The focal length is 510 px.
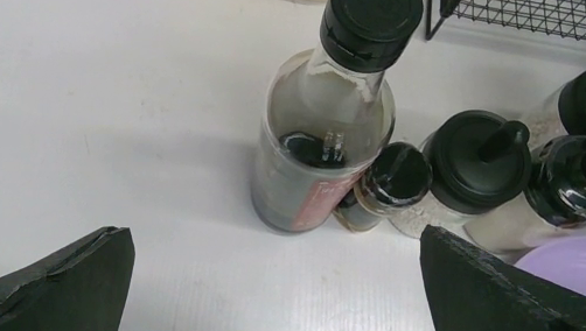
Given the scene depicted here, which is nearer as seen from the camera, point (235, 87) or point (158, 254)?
point (158, 254)

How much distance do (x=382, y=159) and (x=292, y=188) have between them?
0.194 feet

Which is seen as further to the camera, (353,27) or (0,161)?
(0,161)

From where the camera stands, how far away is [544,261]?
15.07 inches

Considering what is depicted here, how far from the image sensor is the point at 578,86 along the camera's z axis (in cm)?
34.1

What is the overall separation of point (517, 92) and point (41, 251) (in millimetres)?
410

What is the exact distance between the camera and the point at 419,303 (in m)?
0.38

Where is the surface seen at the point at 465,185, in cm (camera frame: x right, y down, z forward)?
(10.1, 1.2, 30.0)

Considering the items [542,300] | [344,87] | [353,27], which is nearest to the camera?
[542,300]

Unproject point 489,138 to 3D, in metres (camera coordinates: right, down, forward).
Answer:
(0.114, -0.016, 0.297)

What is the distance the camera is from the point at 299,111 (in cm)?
22.5

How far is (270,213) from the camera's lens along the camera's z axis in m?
0.35

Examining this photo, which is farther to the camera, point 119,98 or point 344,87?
point 119,98

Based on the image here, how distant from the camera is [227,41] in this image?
17.18 inches

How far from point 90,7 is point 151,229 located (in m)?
0.20

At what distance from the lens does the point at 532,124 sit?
382 mm

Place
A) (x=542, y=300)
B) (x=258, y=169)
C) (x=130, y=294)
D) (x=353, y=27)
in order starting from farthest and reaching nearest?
(x=130, y=294) → (x=258, y=169) → (x=353, y=27) → (x=542, y=300)

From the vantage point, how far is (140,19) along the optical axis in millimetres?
434

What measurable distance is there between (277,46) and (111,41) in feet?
0.46

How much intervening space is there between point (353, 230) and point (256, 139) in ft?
0.35

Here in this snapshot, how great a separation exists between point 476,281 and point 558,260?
325 mm

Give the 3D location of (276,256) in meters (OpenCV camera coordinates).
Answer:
(-0.013, 0.069, 0.381)

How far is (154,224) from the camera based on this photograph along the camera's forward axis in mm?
378
